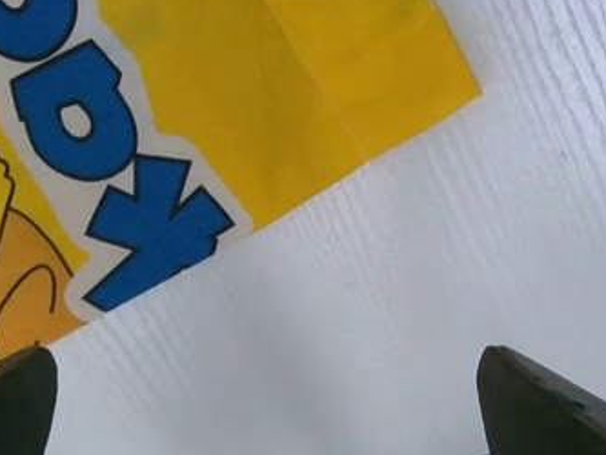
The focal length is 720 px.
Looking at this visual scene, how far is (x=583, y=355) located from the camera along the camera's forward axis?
267 millimetres

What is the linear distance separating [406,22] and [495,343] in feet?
0.402

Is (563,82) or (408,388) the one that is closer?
(563,82)

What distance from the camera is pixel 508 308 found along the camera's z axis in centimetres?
26.3

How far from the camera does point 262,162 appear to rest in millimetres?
251

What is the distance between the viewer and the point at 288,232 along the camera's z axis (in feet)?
0.858

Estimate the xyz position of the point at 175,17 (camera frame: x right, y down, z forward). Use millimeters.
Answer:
(-42, -69, 235)

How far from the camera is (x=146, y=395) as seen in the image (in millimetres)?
300

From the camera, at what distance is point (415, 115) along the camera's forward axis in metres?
0.238

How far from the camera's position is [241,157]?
25.1 centimetres

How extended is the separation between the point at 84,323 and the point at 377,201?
0.130 metres

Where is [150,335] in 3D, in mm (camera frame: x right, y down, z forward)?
(-62, 44, 287)

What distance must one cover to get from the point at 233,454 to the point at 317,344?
70 mm

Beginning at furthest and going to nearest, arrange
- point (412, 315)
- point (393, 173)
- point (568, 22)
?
point (412, 315) → point (393, 173) → point (568, 22)

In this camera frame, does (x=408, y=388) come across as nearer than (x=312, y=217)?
No

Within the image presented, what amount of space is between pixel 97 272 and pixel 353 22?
0.446ft

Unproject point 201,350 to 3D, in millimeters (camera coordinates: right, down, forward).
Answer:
(-41, 50, 287)

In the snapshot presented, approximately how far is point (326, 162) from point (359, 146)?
13 millimetres

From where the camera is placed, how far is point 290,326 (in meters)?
0.277

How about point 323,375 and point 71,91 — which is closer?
point 71,91

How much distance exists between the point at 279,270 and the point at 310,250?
0.015 metres

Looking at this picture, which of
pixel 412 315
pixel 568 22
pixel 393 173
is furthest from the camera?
pixel 412 315

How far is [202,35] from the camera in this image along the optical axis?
0.236 m
